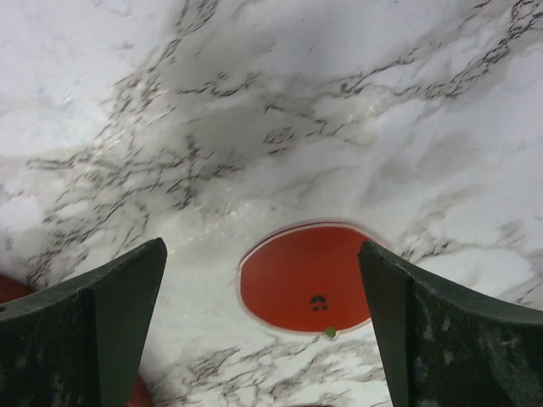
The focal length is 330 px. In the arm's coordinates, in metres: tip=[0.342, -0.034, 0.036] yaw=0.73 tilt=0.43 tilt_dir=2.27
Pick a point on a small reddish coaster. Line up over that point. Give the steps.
Small reddish coaster: at (300, 279)
Where the gripper would land: (262, 224)
Offset right in the picture ≈ 0.020 m
Offset up in the picture ≈ -0.036 m
Picture right, in the arm's axes = (cos(yaw), sin(yaw)) = (cos(0.73), sin(0.73)) = (0.745, 0.667)
Picture up, in the arm's axes = (-sin(yaw), cos(yaw)) = (-0.667, 0.745)
Move = offset right × picture right + offset up × picture up = 0.020 × (0.745, 0.667) + (-0.036) × (-0.667, 0.745) = (0.039, -0.013) m
Target = tip + move = (0.342, -0.034) + (0.039, -0.013) = (0.381, -0.047) m
Length of the move = √(0.039² + (-0.013)²) = 0.041 m
Lined up to begin with (within 0.02 m)? 0.041 ≥ 0.02, so no
